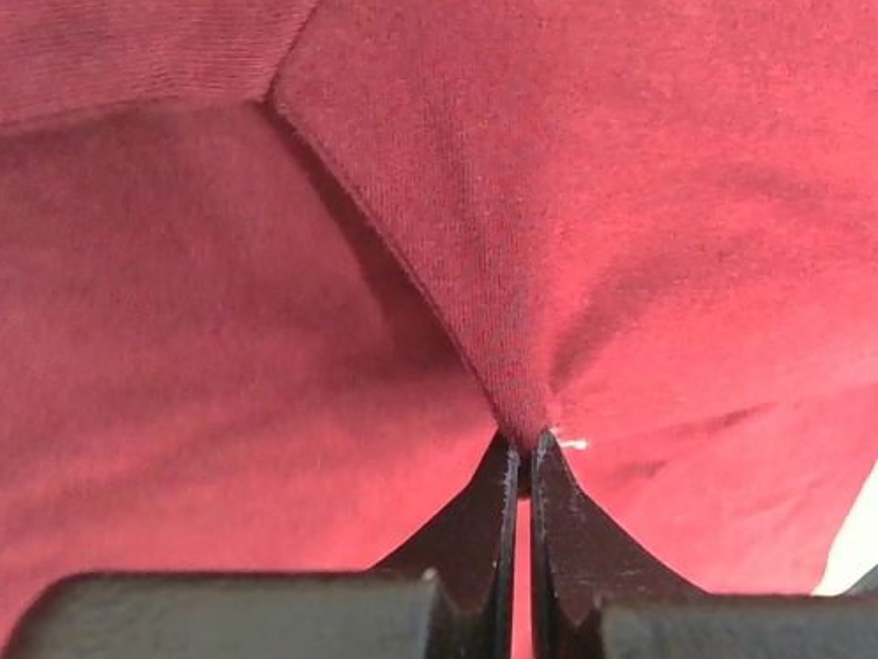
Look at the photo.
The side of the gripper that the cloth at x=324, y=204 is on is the left.
